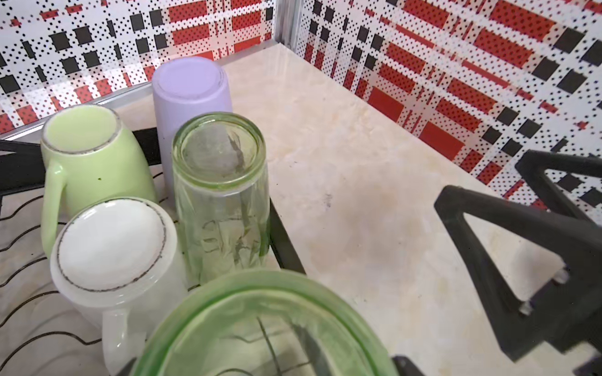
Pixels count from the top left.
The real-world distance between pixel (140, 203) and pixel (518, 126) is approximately forty-nine centimetres.
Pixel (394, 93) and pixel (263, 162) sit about forty-four centimetres from each other.
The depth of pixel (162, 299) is twenty-one centimetres.
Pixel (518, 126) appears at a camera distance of forty-seven centimetres.
